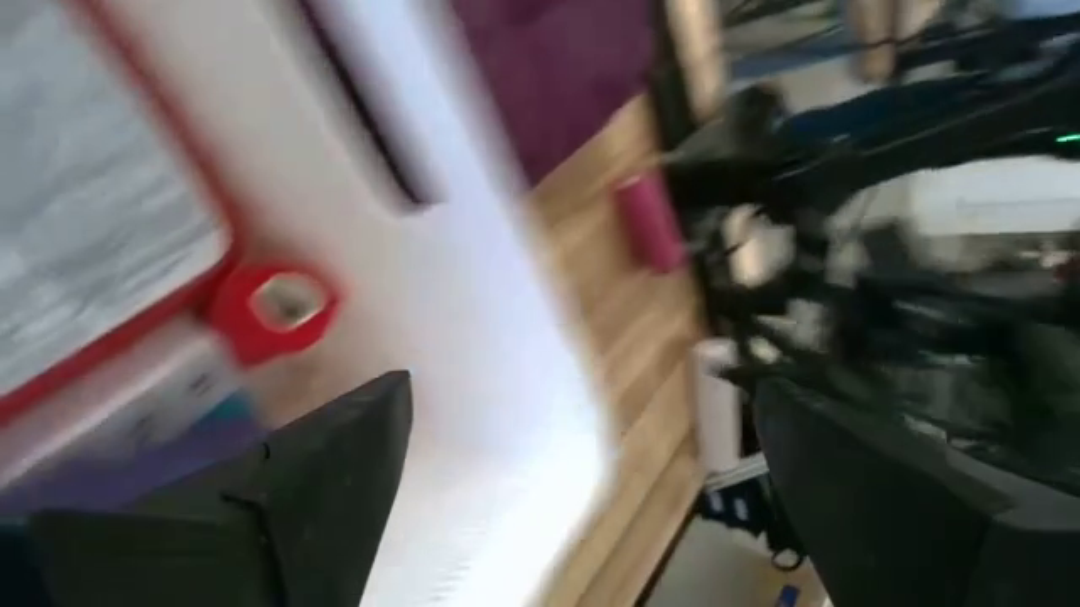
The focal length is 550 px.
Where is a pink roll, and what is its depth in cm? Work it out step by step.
Pixel: (643, 203)
Edges: (634, 175), (665, 272)
Apparent size = √((665 − 634)² + (272 − 175)²) = 102 px
True size ≈ 10.6 cm
Distance from the camera = focal length × true size / apparent size = 550 × 10.6 / 102 = 57.2 cm
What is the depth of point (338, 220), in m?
0.210
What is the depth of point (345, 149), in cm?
18.2
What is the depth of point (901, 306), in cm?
33.9
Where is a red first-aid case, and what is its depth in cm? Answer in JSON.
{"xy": [122, 230], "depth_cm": 19.4}
